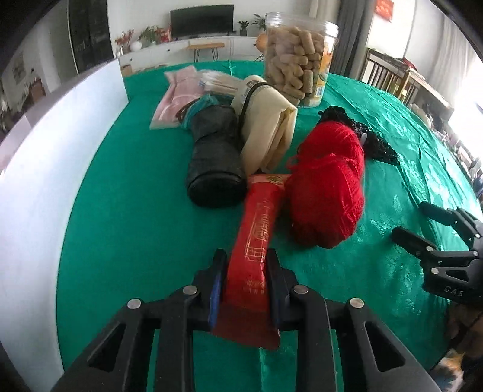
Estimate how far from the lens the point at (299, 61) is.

7.6 inches

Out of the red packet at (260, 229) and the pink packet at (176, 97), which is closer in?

the red packet

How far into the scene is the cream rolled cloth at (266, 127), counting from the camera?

5.1 inches

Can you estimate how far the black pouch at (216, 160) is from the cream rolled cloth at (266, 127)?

1.8 inches

